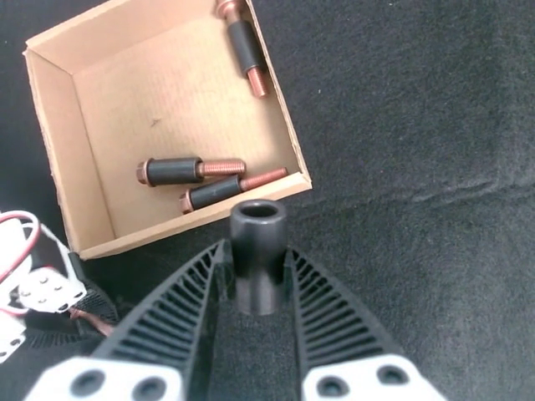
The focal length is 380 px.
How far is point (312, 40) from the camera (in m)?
0.262
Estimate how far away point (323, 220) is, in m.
0.246
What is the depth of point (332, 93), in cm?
25.4
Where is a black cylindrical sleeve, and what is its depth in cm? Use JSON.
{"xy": [257, 230], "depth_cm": 11.9}
